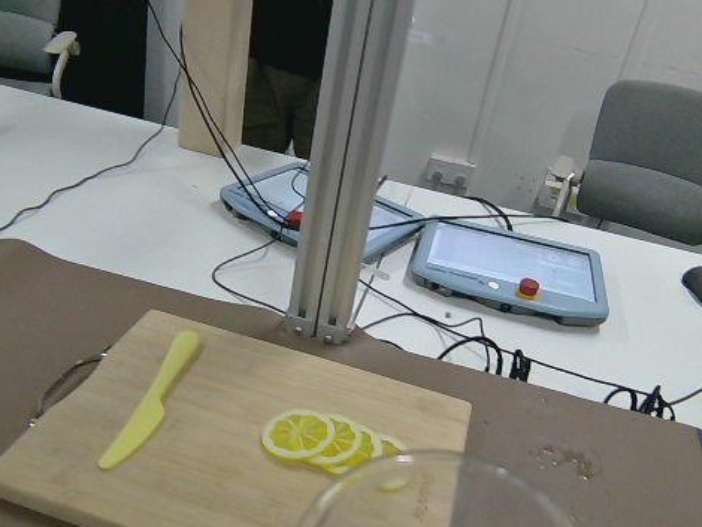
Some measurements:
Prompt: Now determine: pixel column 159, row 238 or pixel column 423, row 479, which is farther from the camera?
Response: pixel column 159, row 238

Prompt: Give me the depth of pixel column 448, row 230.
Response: about 115cm

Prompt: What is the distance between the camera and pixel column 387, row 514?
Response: about 17cm

